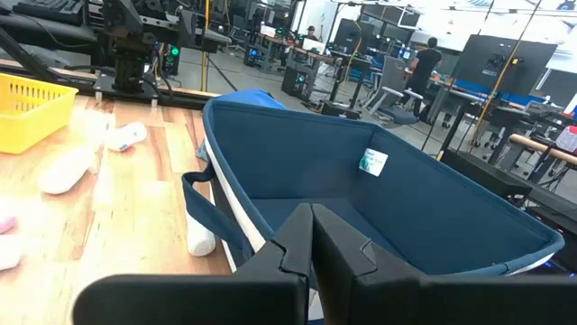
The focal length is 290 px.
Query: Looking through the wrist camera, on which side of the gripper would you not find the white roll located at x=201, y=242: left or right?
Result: right
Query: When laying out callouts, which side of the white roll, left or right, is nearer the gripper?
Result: right
